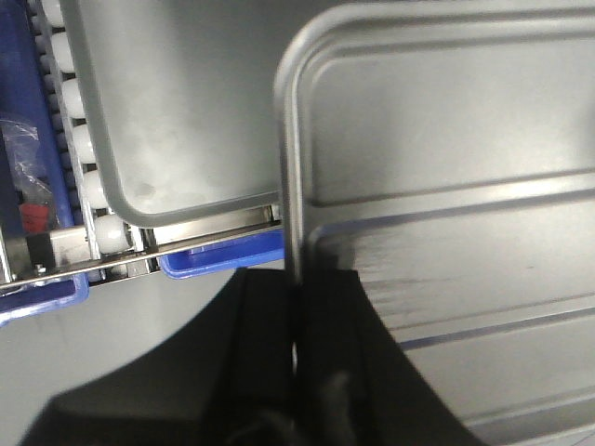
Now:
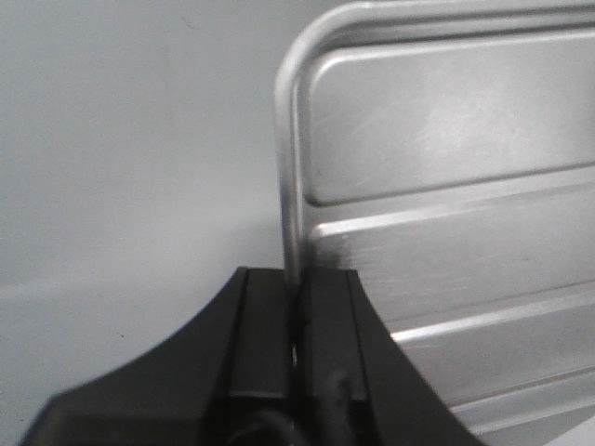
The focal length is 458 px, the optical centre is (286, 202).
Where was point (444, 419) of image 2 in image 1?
on the gripper
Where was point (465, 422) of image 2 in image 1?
[471, 430]
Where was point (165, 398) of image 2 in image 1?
on the gripper
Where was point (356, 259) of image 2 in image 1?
[359, 264]
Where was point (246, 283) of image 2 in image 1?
on the gripper
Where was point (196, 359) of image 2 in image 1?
on the gripper
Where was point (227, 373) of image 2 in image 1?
on the gripper
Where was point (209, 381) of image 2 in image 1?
on the gripper
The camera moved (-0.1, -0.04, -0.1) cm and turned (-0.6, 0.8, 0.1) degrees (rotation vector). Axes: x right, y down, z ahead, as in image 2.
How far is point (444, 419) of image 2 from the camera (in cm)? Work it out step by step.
Match in image 1: it moves with the camera, so can't triangulate
Depth by eye ≈ 6.2 cm
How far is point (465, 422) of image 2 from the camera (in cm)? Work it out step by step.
Match in image 1: (471, 430)
Lens distortion: small
Without the rotation = (471, 430) rotated by (0.6, -0.8, -0.1) degrees = (463, 423)
Shift in x = 463 - 465 = -2 px, too small to triangulate
Depth by eye ≈ 15.6 cm
